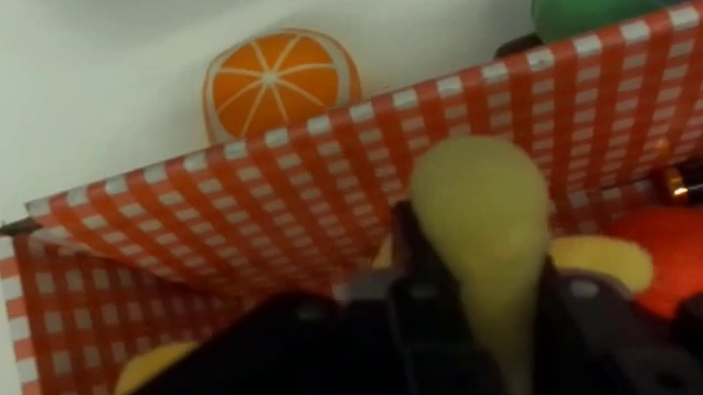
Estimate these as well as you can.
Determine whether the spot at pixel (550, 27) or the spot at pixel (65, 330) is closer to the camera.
spot at pixel (65, 330)
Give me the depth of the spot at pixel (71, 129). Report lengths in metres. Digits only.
0.312
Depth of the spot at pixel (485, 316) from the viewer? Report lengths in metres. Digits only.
0.141
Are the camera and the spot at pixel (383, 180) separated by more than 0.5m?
Nope.
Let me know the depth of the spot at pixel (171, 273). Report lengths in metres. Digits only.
0.244
